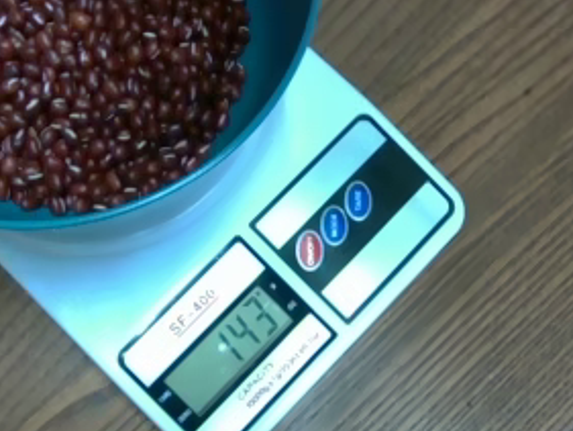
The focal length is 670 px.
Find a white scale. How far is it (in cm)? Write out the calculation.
Location: (217, 289)
Edge pixels: (91, 359), (358, 92)
Span in pixels = sqrt((358 - 91)^2 + (359 - 92)^2) = 378 px
Real span ≈ 15.2 cm
Distance from the camera = focal length * real span / span in pixels = 670 * 15.2 / 378 = 26.9 cm
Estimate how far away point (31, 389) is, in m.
0.271
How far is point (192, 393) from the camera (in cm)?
25.4
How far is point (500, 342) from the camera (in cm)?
27.7
